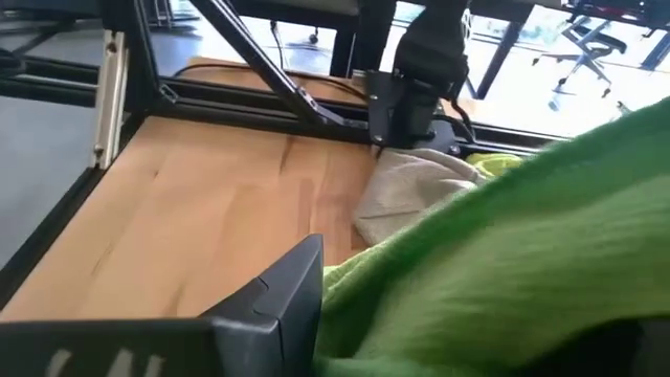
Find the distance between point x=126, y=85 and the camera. Approx. 399 millimetres
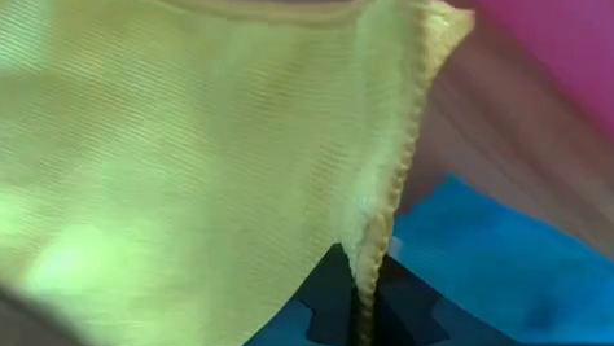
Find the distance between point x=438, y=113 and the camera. Approx. 191 millimetres
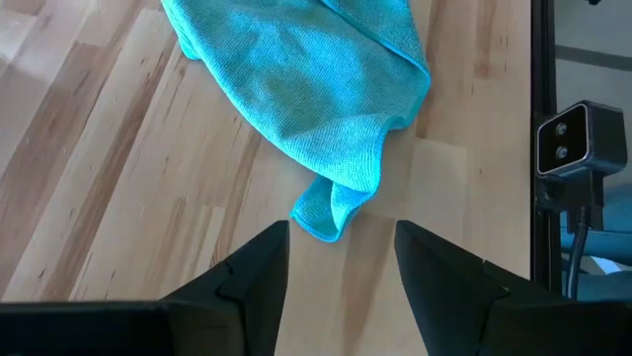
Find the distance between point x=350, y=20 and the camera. Approx. 285 millimetres
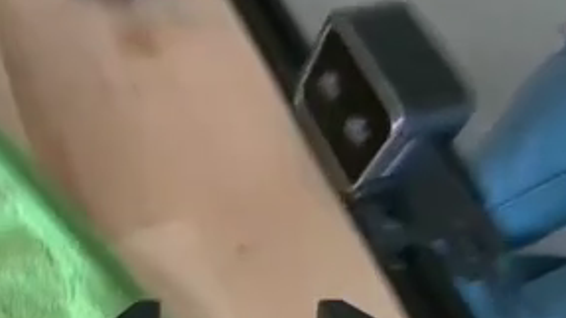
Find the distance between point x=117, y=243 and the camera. Approx. 208 millimetres
